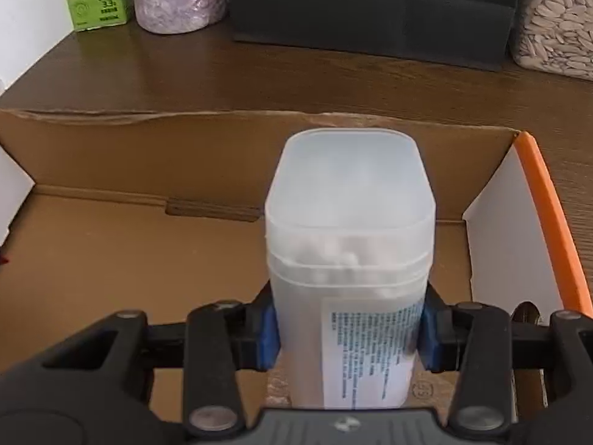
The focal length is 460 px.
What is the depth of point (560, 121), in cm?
34.3
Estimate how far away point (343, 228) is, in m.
0.09
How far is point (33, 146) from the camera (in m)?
0.23
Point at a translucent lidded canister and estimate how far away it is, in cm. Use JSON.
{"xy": [351, 225], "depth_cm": 9.3}
